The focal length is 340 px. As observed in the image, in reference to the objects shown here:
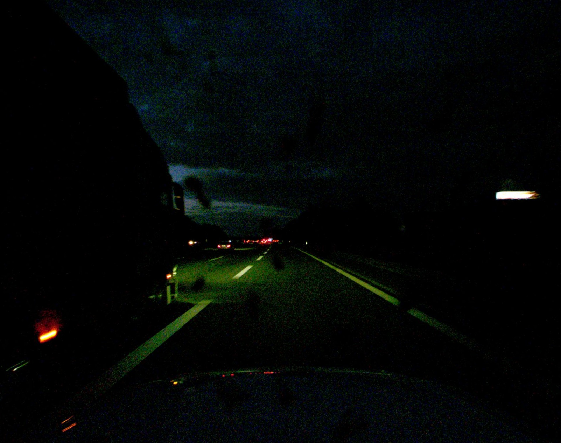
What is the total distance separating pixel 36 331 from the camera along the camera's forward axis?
352cm

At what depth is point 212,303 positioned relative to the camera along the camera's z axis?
823 centimetres

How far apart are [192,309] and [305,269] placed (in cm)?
1040

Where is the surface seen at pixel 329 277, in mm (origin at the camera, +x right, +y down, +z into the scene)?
(1979, 2244, 13500)

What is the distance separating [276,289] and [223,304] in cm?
261

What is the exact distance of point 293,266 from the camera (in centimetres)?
1918

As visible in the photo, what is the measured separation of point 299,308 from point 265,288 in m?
3.36

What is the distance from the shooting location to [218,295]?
9.43 meters

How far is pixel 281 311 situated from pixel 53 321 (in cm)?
430

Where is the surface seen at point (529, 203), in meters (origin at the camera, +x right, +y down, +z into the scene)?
(23.31, -1.60, 31.87)

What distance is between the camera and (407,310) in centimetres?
699

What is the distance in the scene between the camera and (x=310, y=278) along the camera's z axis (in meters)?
13.2

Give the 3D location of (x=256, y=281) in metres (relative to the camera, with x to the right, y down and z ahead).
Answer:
(-0.87, 2.22, 12.37)

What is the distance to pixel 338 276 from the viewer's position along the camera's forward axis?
13.9 metres

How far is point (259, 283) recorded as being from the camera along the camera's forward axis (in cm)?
1195

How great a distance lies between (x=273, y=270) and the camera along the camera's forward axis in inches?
666
